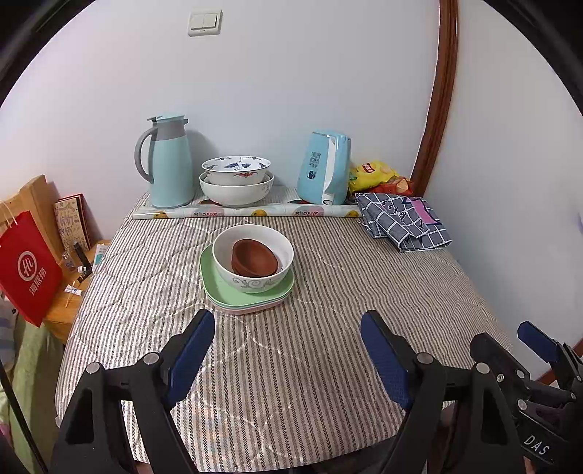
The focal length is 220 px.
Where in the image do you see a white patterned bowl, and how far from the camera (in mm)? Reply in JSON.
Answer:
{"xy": [254, 280], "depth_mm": 296}

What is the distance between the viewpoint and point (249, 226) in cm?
37.7

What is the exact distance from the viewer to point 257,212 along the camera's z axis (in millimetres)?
531

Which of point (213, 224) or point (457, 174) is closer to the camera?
point (213, 224)

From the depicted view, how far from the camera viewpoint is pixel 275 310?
34.5 cm

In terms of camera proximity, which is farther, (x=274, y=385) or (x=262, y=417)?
(x=274, y=385)

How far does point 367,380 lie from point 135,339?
0.344m

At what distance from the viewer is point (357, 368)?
278 mm

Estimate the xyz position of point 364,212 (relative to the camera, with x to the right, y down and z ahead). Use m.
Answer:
(0.200, -0.106, 0.558)

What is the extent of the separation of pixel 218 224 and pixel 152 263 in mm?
182

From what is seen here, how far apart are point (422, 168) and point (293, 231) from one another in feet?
2.047

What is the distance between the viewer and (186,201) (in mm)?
550

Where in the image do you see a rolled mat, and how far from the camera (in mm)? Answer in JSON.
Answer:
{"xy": [248, 211], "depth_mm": 528}

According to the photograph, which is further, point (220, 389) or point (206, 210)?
point (206, 210)

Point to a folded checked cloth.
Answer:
(405, 222)

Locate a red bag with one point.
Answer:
(27, 265)

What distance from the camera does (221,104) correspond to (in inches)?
20.19

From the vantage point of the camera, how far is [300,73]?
491 mm

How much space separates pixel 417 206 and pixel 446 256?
174 millimetres

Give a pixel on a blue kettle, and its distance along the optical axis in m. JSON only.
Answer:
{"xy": [323, 171], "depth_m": 0.550}

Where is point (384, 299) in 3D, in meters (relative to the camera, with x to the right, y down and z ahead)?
(0.180, 0.087, 0.383)

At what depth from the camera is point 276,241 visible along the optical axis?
37.2 cm

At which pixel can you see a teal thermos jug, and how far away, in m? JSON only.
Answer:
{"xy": [169, 163], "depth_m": 0.463}
